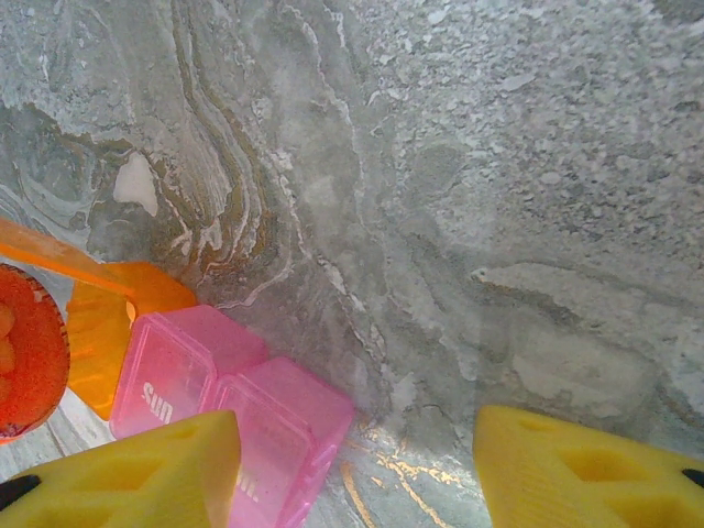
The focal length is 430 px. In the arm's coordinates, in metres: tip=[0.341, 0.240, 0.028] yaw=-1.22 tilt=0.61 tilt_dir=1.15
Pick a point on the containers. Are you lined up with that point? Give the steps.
Containers: at (176, 367)
Spot straight below the gripper: (381, 408)
Gap right in the picture ≈ -0.043 m
Gap up in the picture ≈ 0.011 m
Picture right, in the arm's axes = (cos(yaw), sin(yaw)) = (cos(-1.22), sin(-1.22)) = (0.344, -0.939)
Picture up, in the arm's axes = (-sin(yaw), cos(yaw)) = (0.939, 0.344)
Move = gap right × picture right + gap up × picture up = -0.043 × (0.344, -0.939) + 0.011 × (0.939, 0.344) = (-0.004, 0.044) m
Target = tip + move = (0.341, 0.240) + (-0.004, 0.044) = (0.337, 0.284) m
Length of the move = √((-0.004)² + 0.044²) = 0.044 m
Lined up (within 0.02 m)? 0.044 ≥ 0.02, so no
